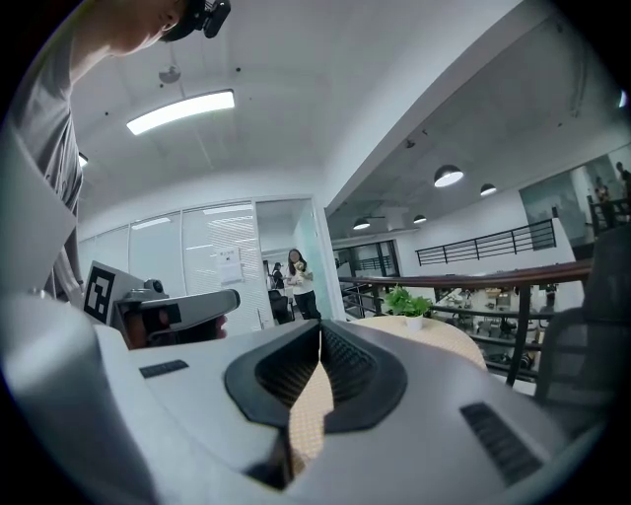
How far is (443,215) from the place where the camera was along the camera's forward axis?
5290 mm

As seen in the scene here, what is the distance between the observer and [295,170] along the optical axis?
2333mm

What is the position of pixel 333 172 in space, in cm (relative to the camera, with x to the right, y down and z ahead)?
(21.0, -109.1, 198.8)

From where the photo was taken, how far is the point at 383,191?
4.975 m

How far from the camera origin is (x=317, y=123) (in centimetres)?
200.4

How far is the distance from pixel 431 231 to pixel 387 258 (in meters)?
2.537

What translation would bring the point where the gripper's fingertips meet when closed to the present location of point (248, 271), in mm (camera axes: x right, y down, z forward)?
(-957, 276, 1797)

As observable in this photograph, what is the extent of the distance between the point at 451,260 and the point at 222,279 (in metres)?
8.290

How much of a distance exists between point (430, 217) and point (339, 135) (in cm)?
638.6

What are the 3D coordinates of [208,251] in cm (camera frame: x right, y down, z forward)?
(-153.3, 4.5, 177.0)

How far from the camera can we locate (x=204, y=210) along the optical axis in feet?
5.981

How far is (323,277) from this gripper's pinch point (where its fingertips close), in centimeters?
222.0

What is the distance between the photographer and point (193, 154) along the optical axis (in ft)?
6.002

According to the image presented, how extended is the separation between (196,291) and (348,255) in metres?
6.004

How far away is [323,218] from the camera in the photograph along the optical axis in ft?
7.716

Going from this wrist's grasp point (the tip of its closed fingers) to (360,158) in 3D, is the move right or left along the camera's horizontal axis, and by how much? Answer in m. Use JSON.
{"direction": "right", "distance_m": 0.432}

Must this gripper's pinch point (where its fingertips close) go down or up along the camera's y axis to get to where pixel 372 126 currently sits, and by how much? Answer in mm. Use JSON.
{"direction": "up", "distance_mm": 1163}

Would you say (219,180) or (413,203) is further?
(413,203)

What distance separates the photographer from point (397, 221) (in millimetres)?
4887

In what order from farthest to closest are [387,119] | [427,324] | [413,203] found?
[413,203]
[387,119]
[427,324]

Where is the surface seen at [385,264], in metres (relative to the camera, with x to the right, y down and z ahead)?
(3.313, 0.859, 7.044)

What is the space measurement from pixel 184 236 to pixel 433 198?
26.481 feet

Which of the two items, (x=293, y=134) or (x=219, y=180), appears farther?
(x=293, y=134)

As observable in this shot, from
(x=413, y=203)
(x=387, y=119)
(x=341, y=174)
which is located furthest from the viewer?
(x=413, y=203)

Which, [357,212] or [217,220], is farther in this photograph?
[357,212]

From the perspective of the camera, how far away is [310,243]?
2.694 metres

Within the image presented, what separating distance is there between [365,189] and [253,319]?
15.749 ft
